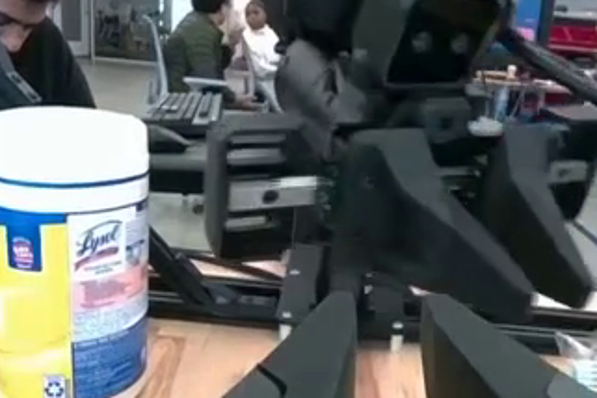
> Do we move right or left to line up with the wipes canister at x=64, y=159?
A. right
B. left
B
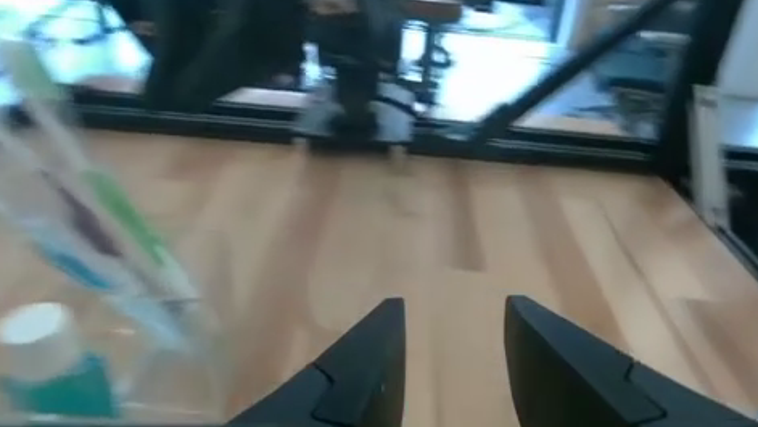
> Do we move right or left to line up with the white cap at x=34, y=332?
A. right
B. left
B
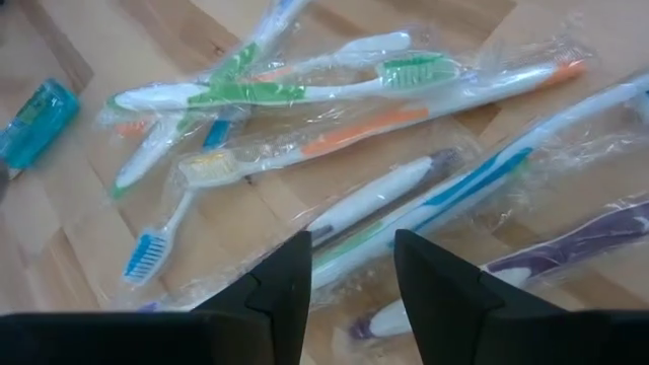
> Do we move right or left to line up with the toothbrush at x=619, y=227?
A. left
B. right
B
